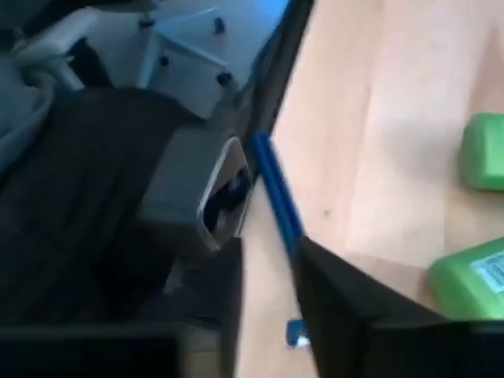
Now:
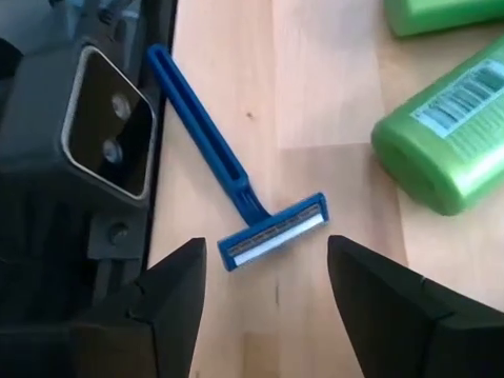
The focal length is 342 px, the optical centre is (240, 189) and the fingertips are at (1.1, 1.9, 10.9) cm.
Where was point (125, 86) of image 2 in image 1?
[242, 166]
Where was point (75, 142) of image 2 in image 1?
[205, 210]
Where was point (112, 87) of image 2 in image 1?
[234, 167]
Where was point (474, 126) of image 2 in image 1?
out of view
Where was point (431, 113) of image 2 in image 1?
[488, 268]
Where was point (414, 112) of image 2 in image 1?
[473, 262]
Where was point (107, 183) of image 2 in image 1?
[212, 244]
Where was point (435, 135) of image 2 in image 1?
[488, 287]
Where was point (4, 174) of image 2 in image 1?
[141, 220]
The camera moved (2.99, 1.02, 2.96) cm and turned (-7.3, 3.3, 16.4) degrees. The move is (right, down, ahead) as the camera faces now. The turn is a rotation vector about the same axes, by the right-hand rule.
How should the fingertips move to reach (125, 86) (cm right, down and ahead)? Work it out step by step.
Match in image 1: (242, 166)
Lens distortion: small
Without the rotation = (242, 166) rotated by (7.3, -3.3, -16.4) degrees = (209, 125)
Disparity in x = 209 - 125 = 84 px
Pixels from centre = 209 - 240 = -31 px
Depth = (focal length * move right - pixels from centre * move ahead) / disparity = (342 * 2.99 - (-31) * 2.96) / 84 = (1022.58 - (-91.76)) / 84 = 1114.34 / 84 = 13.3 cm
Right of the camera = (x - centre x) * depth / focal length = (125 - 240) * 13.3 / 342 = -4.5 cm
Down from the camera = (y - centre y) * depth / focal length = (86 - 189) * 13.3 / 342 = -4.0 cm
Offset = (right, down, depth) - fingertips = (-4.5, -4.0, 13.3) - (1.1, 1.9, 10.9) = (-5.6, -5.9, 2.4) cm
Between the fingers? no
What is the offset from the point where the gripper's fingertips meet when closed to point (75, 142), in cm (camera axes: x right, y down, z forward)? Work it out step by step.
Match in image 1: (205, 210)
Lens distortion: small
Without the rotation = (205, 210) rotated by (7.3, -3.3, -16.4) degrees = (186, 179)
Disparity in x = 186 - 75 = 111 px
Pixels from centre = 186 - 240 = -54 px
Depth = (focal length * move right - pixels from centre * move ahead) / disparity = (342 * 2.99 - (-54) * 2.96) / 111 = (1022.58 - (-159.84)) / 111 = 1182.42 / 111 = 10.7 cm
Right of the camera = (x - centre x) * depth / focal length = (75 - 240) * 10.7 / 342 = -5.2 cm
Down from the camera = (y - centre y) * depth / focal length = (142 - 189) * 10.7 / 342 = -1.5 cm
Offset = (right, down, depth) - fingertips = (-5.2, -1.5, 10.7) - (1.1, 1.9, 10.9) = (-6.3, -3.4, -0.2) cm
Between the fingers? no
